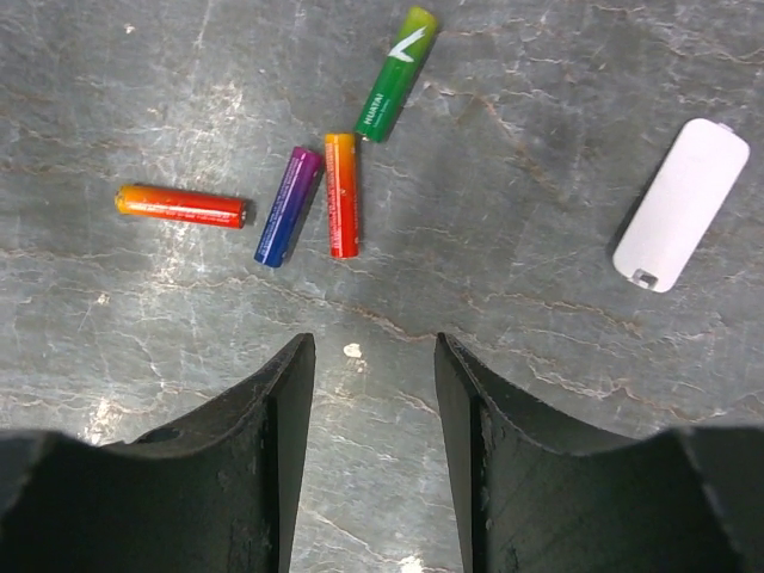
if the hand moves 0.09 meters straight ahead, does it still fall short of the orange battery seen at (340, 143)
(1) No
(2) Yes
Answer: (1)
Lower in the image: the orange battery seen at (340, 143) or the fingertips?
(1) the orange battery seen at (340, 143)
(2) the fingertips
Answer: (2)
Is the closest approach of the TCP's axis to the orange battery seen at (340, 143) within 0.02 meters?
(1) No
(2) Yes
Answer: (1)
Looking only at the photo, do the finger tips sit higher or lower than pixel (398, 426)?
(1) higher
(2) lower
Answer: (1)
